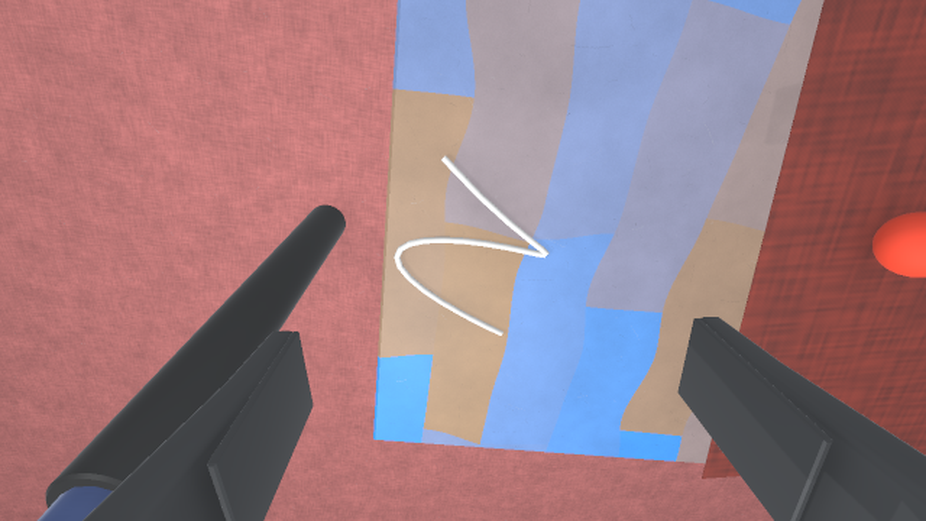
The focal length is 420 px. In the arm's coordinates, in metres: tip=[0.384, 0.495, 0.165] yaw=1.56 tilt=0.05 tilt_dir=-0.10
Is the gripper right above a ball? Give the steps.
Ball: pixel (903, 245)
Going straight down, the gripper lands at: (469, 183)
Error right in the image ≈ 0.273 m
Error up in the image ≈ -0.040 m
Image right, in the arm's axes = (cos(yaw), sin(yaw)) = (cos(1.56), sin(1.56)) = (0.011, 1.000)
Image up, in the arm's axes = (-sin(yaw), cos(yaw)) = (-1.000, 0.011)
Move = error right * image right + error up * image up = 0.273 * (0.011, 1.000) + (-0.040) * (-1.000, 0.011) = (0.043, 0.273) m
New position = tip + move = (0.384, 0.495) + (0.043, 0.273) = (0.427, 0.768) m
Length of the move = sqrt(0.043^2 + 0.273^2) = 0.276 m
Lined up (within 0.02 m)? 0.276 >= 0.02, so no
